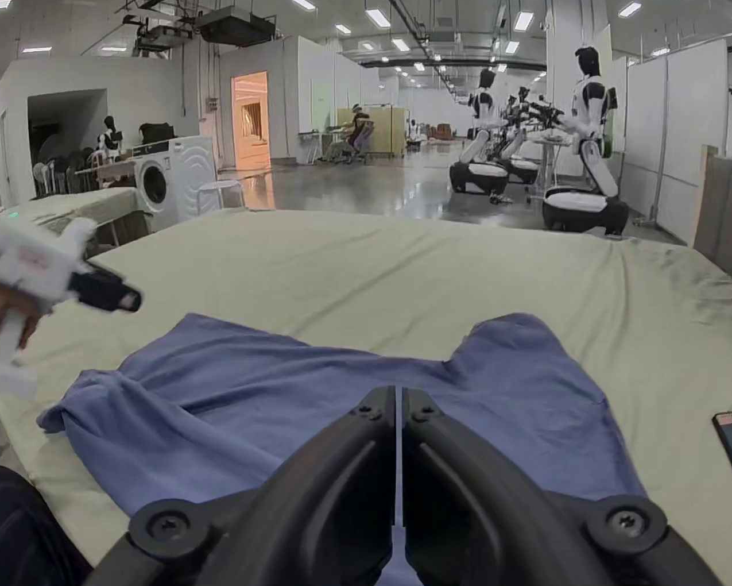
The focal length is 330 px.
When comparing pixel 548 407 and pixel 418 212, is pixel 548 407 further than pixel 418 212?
No

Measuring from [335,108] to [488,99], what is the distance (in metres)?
5.515

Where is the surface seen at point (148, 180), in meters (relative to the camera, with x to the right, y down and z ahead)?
(-2.033, -0.962, 2.478)

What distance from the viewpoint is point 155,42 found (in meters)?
4.832

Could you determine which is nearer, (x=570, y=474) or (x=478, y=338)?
(x=570, y=474)

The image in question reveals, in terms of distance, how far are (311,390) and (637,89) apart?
442.3 centimetres

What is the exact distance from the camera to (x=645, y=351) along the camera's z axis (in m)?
0.390

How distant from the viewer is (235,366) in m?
0.433

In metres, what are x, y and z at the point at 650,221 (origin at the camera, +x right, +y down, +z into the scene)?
(2.915, -0.650, 2.437)

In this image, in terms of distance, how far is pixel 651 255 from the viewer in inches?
28.82

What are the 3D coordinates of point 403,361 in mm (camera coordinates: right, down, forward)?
(50, 94, 439)

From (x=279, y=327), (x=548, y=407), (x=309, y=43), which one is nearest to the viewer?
(x=548, y=407)

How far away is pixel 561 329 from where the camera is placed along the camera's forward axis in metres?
0.476

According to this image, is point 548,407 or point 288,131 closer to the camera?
point 548,407

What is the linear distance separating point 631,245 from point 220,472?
118.4cm

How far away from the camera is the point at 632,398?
0.319 metres

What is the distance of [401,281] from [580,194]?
229.0 cm

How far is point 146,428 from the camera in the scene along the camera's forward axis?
0.310m

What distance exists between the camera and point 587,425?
0.299 m

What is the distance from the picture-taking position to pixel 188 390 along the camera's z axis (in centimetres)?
37.5

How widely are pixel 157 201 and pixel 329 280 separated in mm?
2765

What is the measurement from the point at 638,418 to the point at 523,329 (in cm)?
22.1

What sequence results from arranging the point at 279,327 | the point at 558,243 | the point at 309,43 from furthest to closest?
1. the point at 309,43
2. the point at 558,243
3. the point at 279,327
